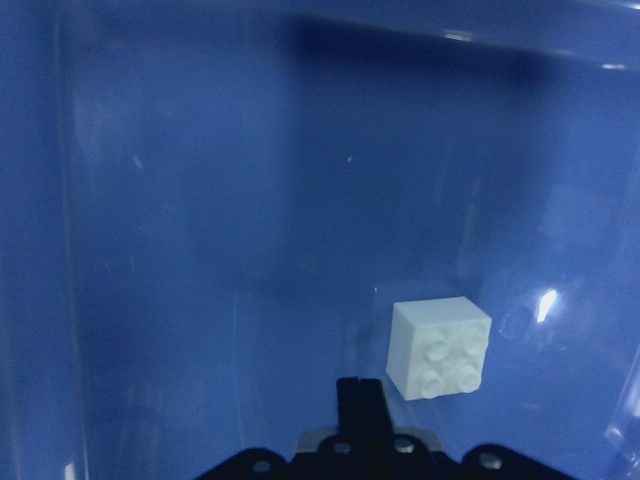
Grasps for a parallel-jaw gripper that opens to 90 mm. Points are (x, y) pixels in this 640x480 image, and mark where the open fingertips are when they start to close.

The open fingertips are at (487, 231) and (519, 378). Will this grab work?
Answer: No

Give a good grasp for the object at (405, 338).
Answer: [[439, 245], [457, 403]]

